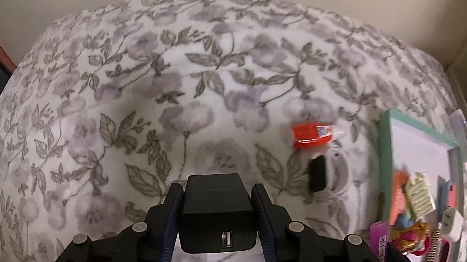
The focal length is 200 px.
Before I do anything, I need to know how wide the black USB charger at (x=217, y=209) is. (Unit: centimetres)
3.7 centimetres
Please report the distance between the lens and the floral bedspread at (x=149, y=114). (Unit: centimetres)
25.4 centimetres
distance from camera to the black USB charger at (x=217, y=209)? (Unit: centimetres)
9.6 centimetres
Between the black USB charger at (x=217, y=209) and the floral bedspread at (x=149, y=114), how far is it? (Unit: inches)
7.5 inches
